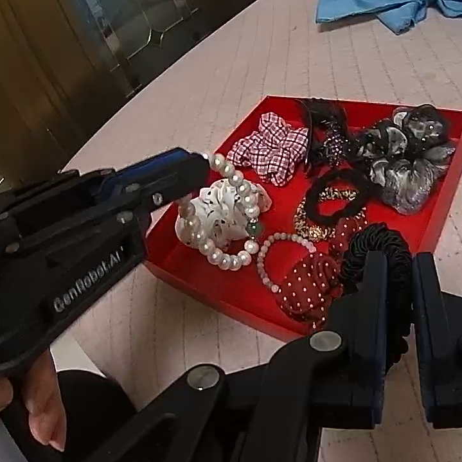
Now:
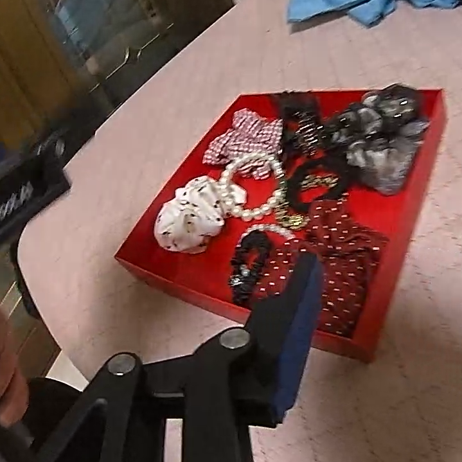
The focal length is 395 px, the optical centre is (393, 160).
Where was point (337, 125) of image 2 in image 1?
[363, 140]
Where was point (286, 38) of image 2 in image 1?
[314, 37]
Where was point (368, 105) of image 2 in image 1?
[396, 123]
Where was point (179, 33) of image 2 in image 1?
[203, 18]
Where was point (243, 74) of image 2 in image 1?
[268, 71]
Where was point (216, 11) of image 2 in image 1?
[243, 0]
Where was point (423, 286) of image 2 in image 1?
hidden
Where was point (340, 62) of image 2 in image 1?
[367, 69]
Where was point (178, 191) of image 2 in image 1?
[202, 191]
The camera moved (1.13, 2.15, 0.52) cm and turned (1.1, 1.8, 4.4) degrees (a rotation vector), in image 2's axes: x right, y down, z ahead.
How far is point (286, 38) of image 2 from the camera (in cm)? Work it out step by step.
Match in image 1: (314, 37)
Lens distortion: too large to triangulate
Estimated depth: about 60.5 cm
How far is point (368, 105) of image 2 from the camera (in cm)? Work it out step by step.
Match in image 1: (396, 123)
Lens distortion: small
With the camera's turn undone = (396, 123) rotated by (-1.1, -1.8, -4.4) degrees = (381, 131)
Parallax in y = 131 - 105 = 26 px
Pixels from centre = 131 - 160 = -29 px
Depth = (focal length * move down - pixels from centre * move ahead) / parallax = (395 * 2.15 - (-29) * 0.52) / 26 = (849.25 - (-15.08)) / 26 = 864.33 / 26 = 33.2 cm
